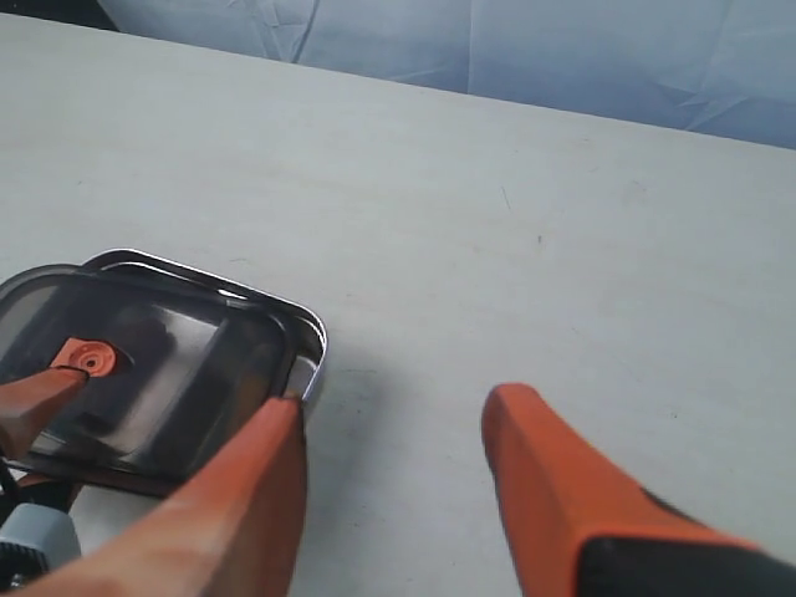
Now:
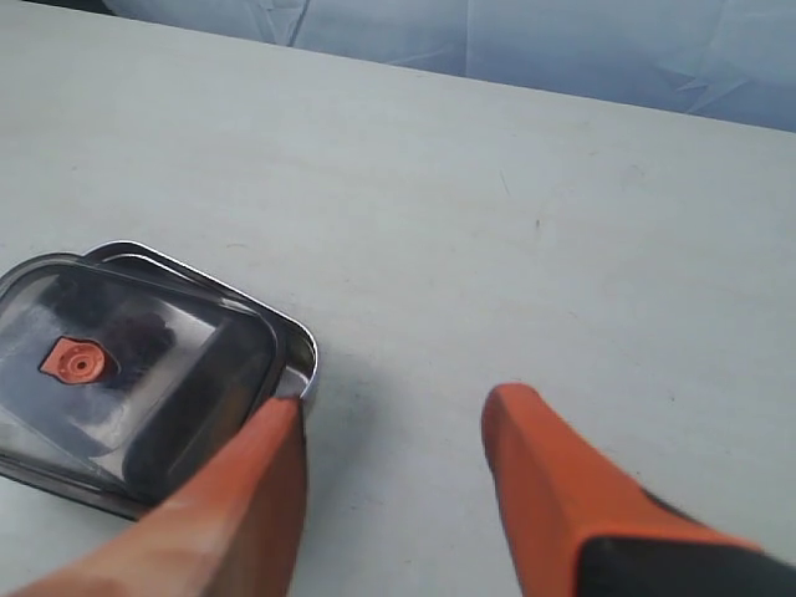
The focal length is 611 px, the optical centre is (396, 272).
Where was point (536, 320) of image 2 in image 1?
[539, 333]
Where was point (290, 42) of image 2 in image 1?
[294, 59]
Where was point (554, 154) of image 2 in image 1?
[555, 169]
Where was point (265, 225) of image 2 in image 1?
[268, 238]
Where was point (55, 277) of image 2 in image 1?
[55, 287]
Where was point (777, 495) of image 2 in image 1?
[782, 511]
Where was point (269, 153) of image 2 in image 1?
[272, 166]
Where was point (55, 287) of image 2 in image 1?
[56, 295]
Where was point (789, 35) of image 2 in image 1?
[788, 53]
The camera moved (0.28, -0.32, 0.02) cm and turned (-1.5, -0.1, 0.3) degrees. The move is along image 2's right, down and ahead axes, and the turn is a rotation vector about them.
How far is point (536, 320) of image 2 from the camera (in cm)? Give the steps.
Same point in image 1: (539, 333)
Lens distortion: small
With the camera's turn undone = (539, 333) rotated by (1.5, 0.1, -0.3) degrees = (540, 316)
Shift in x = 540 - 536 = 4 px, too small to triangulate
Estimated depth ≈ 50.7 cm
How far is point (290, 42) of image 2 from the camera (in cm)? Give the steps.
Same point in image 1: (294, 59)
Lens distortion: small
With the camera's turn undone = (294, 59) rotated by (1.5, 0.1, -0.3) degrees = (293, 41)
Shift in x = 293 - 290 = 3 px, too small to triangulate
Estimated depth ≈ 81.0 cm
